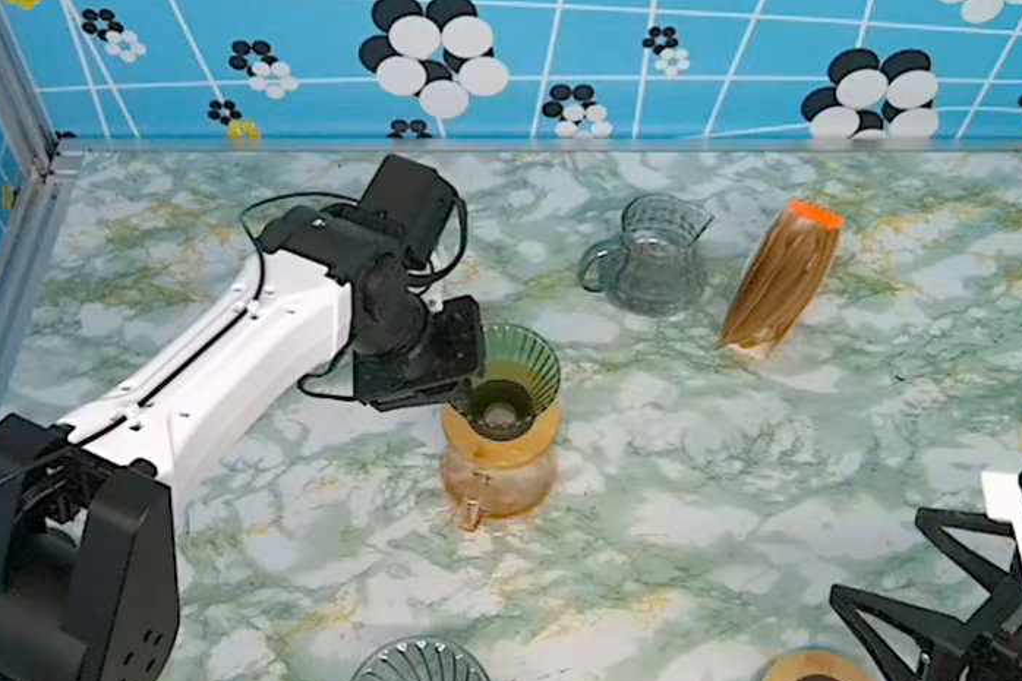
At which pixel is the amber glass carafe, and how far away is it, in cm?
(478, 492), 96.1 cm
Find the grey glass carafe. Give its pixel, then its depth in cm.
(655, 264), 103.5 cm
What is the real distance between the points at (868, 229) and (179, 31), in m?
0.767
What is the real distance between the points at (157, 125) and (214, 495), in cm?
47.5
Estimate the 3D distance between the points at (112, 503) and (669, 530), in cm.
58.7
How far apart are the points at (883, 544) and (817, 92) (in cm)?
52.2
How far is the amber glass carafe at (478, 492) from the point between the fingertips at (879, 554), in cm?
39.8
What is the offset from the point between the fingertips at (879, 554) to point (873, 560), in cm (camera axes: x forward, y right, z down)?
27.1, 9.3, 8.3
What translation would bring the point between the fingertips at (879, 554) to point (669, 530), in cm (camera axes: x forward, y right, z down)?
28.9, -7.7, 6.3
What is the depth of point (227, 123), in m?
1.254
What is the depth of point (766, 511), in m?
0.951
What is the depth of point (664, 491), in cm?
96.9
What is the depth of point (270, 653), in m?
0.876
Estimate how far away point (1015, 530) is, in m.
0.552
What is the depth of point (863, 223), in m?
1.155
